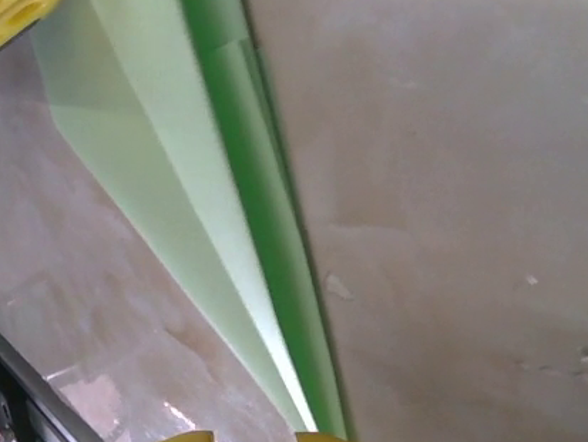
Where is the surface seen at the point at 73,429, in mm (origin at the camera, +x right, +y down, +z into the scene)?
(-109, 103, 265)

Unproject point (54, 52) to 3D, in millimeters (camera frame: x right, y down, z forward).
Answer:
(-70, -49, 160)

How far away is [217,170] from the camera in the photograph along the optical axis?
0.12 m

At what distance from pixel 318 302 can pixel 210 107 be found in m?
0.04

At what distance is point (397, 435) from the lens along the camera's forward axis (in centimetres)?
10.7

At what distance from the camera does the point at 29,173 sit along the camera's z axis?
0.20m

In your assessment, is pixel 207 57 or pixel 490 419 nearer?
pixel 490 419

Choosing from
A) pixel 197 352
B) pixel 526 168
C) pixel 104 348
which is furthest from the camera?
pixel 104 348

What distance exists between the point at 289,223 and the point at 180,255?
45 mm

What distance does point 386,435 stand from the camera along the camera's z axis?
0.358 feet

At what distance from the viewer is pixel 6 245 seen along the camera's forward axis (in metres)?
0.25

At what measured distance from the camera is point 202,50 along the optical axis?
113 millimetres

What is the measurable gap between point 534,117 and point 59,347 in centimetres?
22.5

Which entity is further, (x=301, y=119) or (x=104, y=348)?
(x=104, y=348)

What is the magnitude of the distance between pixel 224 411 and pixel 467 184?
10.1cm

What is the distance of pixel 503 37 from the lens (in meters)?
0.07

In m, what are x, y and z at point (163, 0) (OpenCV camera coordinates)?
(-0.027, -0.045, 0.115)

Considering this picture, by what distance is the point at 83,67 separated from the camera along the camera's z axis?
0.494ft

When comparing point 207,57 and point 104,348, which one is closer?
point 207,57

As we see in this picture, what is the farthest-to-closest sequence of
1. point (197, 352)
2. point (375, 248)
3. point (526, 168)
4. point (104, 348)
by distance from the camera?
point (104, 348), point (197, 352), point (375, 248), point (526, 168)

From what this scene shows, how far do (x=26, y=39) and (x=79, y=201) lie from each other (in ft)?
0.17

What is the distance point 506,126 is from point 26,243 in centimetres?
21.0

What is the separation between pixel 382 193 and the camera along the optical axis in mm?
94
